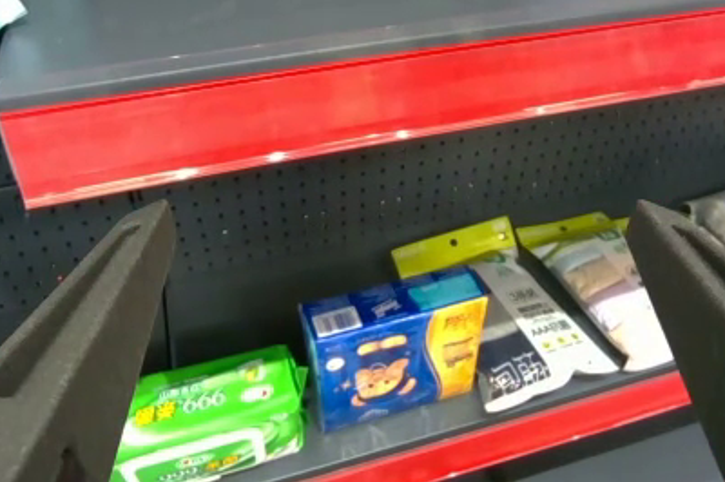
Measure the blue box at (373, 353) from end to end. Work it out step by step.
True size ≈ 15.7 cm
Opposite edges: (312, 368), (481, 327)
Apparent size = √((481 − 312)² + (368 − 327)²) = 174 px
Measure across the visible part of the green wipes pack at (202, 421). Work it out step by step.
True size ≈ 9.8 cm
Opposite edges: (190, 367), (215, 477)
Apparent size = √((215 − 190)² + (477 − 367)²) = 113 px
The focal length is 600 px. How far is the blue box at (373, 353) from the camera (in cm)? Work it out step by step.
Depth = focal length × true size / apparent size = 600 × 15.7 / 174 = 54.1 cm
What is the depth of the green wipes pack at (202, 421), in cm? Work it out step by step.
Depth = focal length × true size / apparent size = 600 × 9.8 / 113 = 52.0 cm
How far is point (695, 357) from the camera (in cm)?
11.0
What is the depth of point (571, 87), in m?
0.30
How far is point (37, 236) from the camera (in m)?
0.59
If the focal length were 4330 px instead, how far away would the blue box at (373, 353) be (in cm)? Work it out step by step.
Depth = focal length × true size / apparent size = 4330 × 15.7 / 174 = 390.7 cm
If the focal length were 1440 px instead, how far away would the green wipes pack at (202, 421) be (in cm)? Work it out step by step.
Depth = focal length × true size / apparent size = 1440 × 9.8 / 113 = 124.9 cm
